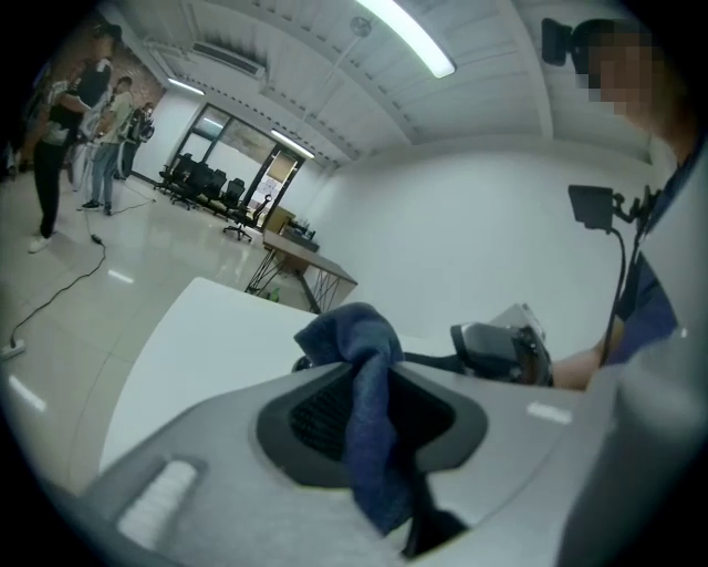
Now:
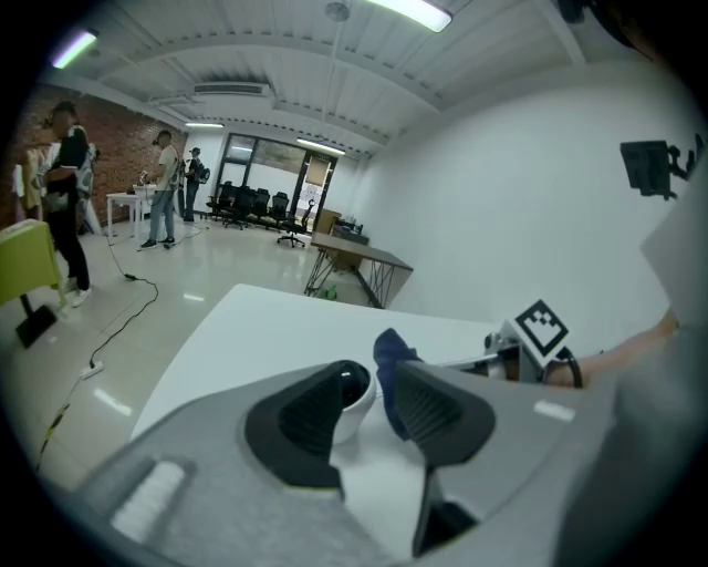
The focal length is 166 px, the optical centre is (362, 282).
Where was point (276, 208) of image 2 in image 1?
[229, 194]
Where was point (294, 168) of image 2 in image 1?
[259, 158]
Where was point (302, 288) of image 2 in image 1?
[241, 285]
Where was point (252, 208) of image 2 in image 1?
[205, 189]
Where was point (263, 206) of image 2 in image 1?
[217, 189]
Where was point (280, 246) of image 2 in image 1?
[225, 236]
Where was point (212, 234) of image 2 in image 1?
[157, 208]
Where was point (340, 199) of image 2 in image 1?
[297, 201]
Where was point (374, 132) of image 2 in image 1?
[347, 145]
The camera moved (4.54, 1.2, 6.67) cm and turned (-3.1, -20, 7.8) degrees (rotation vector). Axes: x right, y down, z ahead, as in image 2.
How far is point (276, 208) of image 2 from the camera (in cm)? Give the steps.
Same point in image 1: (229, 194)
Lens distortion: too large to triangulate
Estimated depth ≈ 363.5 cm
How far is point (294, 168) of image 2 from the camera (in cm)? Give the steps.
Same point in image 1: (259, 158)
Lens distortion: too large to triangulate
Estimated depth ≈ 349.0 cm
